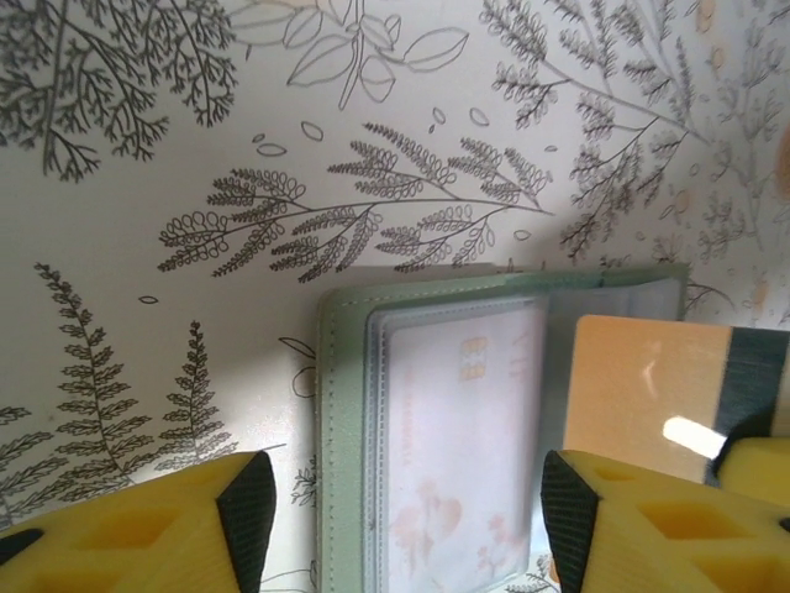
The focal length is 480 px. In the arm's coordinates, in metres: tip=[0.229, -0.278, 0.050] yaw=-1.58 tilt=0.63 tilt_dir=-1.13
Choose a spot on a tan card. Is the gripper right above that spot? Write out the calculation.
Tan card: at (642, 394)
Where the gripper would land: (338, 416)
Gap right in the image ≈ 0.071 m
Gap up in the image ≈ 0.001 m
Image right, in the arm's axes = (cos(yaw), sin(yaw)) = (cos(-1.58), sin(-1.58)) = (-0.009, -1.000)
Image up, in the arm's axes = (-sin(yaw), cos(yaw)) = (1.000, -0.009)
Move = gap right × image right + gap up × image up = 0.071 × (-0.009, -1.000) + 0.001 × (1.000, -0.009) = (0.000, -0.071) m
Goal = tip + move = (0.229, -0.278) + (0.000, -0.071) = (0.229, -0.349) m
Length of the move = √(0.000² + (-0.071)²) = 0.071 m
Lined up (within 0.02 m)? 0.071 ≥ 0.02, so no
